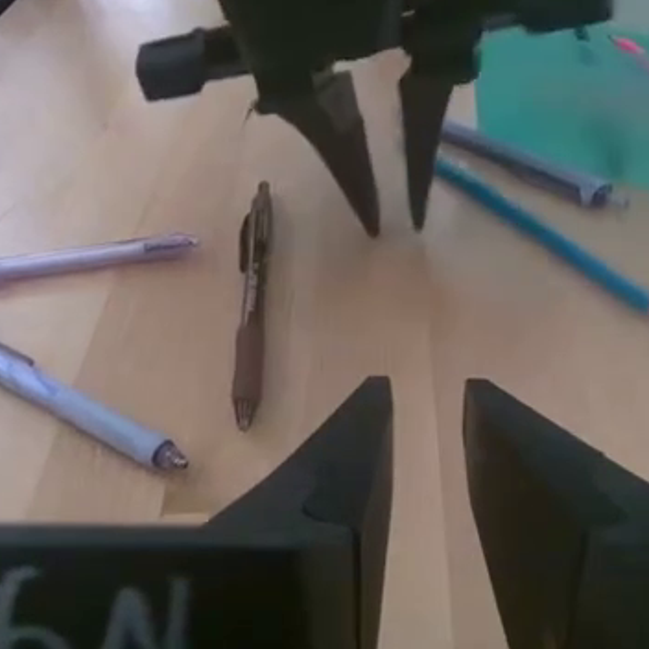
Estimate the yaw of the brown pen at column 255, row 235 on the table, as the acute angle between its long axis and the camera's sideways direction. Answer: 90°
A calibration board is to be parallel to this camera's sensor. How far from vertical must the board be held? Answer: 49°
